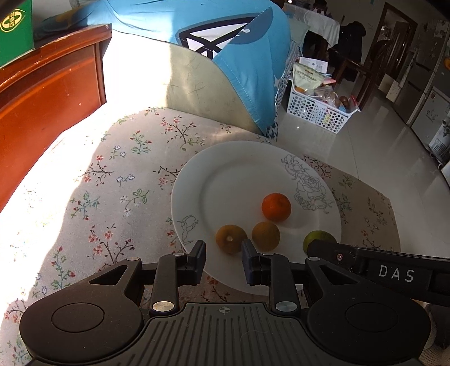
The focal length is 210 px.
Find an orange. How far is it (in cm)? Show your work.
Pixel: (275, 206)
Edge pixels: (261, 207), (291, 207)
Span in the image = 291 - 261 = 30 px
True span ~ 3.2 cm
Distance = focal length * true span / span in the image = 210 * 3.2 / 30 = 22.4 cm
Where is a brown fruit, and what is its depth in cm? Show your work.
Pixel: (230, 236)
Edge pixels: (223, 250), (237, 226)
Span in the image = sqrt((237 - 223)**2 + (250 - 226)**2) = 28 px
True span ~ 2.7 cm
Distance = focal length * true span / span in the image = 210 * 2.7 / 28 = 20.2 cm
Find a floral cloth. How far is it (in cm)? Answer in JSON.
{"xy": [91, 206], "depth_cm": 20.9}
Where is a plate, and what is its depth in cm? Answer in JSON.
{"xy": [222, 187], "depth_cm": 24.8}
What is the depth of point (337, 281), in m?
0.077
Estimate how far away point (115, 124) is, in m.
0.296
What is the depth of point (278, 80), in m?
0.272
